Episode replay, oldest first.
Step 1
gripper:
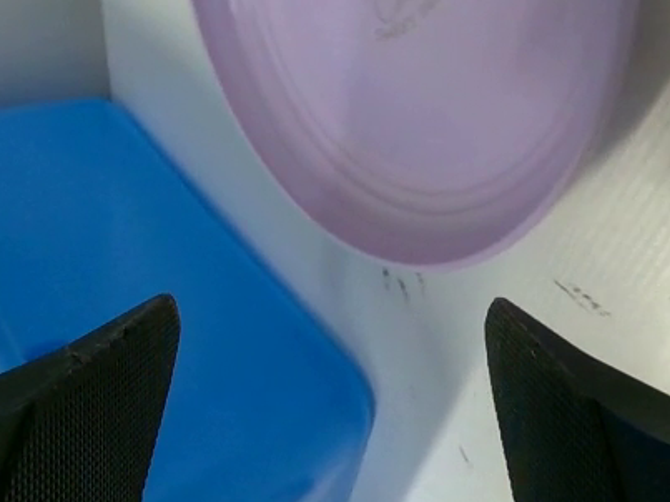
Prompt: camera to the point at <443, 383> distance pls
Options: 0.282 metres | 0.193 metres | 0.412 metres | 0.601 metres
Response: 0.282 metres

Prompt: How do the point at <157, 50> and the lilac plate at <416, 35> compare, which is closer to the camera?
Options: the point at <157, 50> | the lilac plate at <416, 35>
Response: the lilac plate at <416, 35>

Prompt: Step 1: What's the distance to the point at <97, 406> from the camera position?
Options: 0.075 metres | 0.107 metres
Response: 0.107 metres

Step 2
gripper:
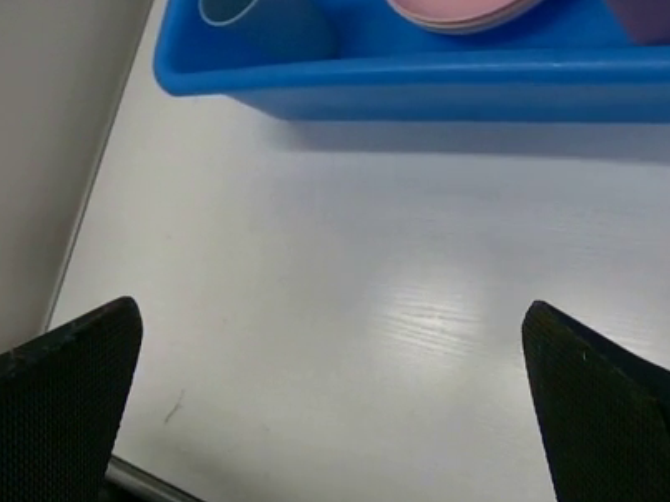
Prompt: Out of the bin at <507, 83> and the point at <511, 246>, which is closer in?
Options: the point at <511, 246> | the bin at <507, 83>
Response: the bin at <507, 83>

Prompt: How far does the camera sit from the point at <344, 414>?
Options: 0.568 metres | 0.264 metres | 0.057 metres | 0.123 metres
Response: 0.568 metres

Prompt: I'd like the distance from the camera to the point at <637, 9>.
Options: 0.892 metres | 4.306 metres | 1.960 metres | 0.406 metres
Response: 0.406 metres

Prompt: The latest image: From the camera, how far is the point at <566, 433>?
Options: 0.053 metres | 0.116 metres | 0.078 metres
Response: 0.116 metres

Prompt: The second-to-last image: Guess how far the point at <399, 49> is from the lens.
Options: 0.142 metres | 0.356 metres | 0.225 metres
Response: 0.225 metres

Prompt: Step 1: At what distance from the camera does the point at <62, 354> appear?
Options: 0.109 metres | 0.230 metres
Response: 0.109 metres

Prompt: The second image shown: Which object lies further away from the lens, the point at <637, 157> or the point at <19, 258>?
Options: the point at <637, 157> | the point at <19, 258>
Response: the point at <19, 258>

